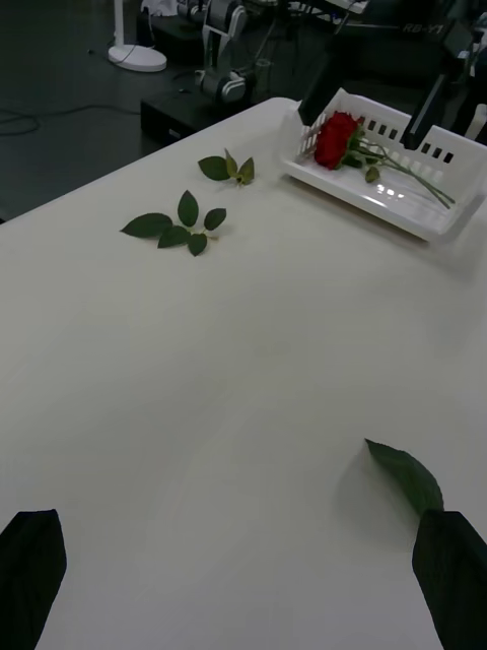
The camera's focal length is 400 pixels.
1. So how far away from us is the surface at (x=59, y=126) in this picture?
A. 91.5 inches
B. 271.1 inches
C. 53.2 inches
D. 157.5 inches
A. 91.5 inches
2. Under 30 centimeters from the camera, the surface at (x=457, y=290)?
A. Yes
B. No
B. No
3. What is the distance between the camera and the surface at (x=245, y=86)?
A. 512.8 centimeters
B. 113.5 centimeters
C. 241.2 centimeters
C. 241.2 centimeters
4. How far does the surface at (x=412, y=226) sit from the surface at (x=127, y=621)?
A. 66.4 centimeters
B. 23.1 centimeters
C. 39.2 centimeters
A. 66.4 centimeters
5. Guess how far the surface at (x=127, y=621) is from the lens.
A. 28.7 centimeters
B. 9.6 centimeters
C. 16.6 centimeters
A. 28.7 centimeters
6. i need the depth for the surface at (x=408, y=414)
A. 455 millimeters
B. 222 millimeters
A. 455 millimeters
